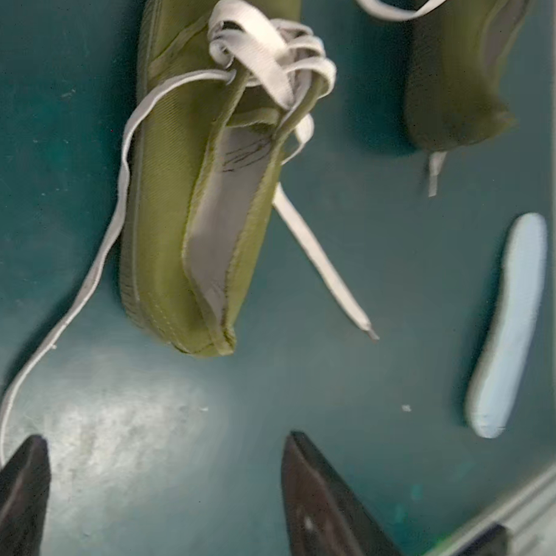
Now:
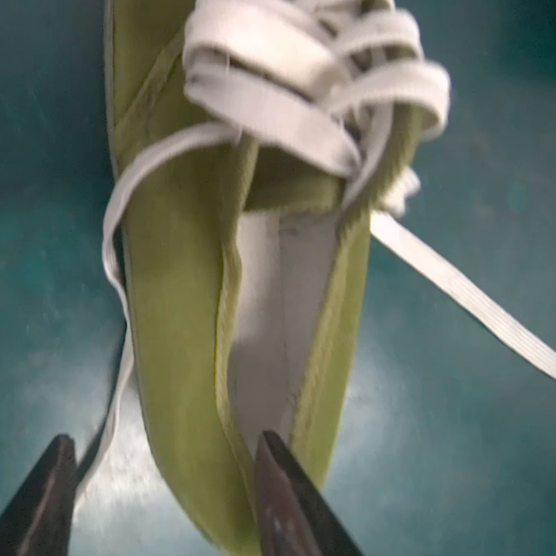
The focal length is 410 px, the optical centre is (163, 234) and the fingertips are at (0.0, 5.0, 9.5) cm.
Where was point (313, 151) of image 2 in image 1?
[273, 90]
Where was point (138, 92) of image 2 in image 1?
[168, 47]
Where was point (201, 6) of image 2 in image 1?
[223, 5]
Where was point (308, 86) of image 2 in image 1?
[275, 58]
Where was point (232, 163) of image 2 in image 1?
[224, 95]
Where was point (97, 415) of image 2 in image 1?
[77, 277]
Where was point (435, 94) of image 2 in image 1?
[329, 73]
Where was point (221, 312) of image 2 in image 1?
[195, 193]
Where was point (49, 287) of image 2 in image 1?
[65, 168]
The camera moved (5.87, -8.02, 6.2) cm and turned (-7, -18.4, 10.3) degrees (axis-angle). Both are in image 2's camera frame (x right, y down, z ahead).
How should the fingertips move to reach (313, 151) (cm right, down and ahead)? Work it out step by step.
In image 1: (273, 90)
Lens distortion: small, but non-square pixels can throw off triangulation
Depth ~ 9.7 cm
Right of the camera ~ 3.5 cm
Down from the camera ~ -1.8 cm
Offset = (right, down, depth) - fingertips = (3.5, -1.8, 9.7) - (0.0, 5.0, 9.5) = (3.5, -6.8, 0.2) cm
Between the fingers? no
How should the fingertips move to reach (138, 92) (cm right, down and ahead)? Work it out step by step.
In image 1: (168, 47)
Lens distortion: small, but non-square pixels can throw off triangulation
Depth ~ 12.9 cm
Right of the camera ~ -0.8 cm
Down from the camera ~ -4.2 cm
Offset = (right, down, depth) - fingertips = (-0.8, -4.2, 12.9) - (0.0, 5.0, 9.5) = (-0.8, -9.2, 3.4) cm
Between the fingers? no
